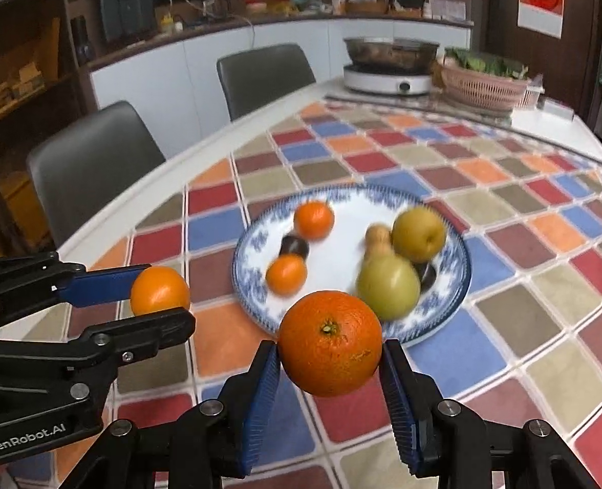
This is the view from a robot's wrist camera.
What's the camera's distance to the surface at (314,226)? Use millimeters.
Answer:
298 mm.
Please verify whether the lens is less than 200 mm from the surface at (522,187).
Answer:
No.
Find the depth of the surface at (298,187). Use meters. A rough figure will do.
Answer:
0.40 m.
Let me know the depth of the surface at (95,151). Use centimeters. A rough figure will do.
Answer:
71 cm.
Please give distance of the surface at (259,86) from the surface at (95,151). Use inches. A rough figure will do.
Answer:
21 in.
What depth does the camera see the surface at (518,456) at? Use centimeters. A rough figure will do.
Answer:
5 cm.
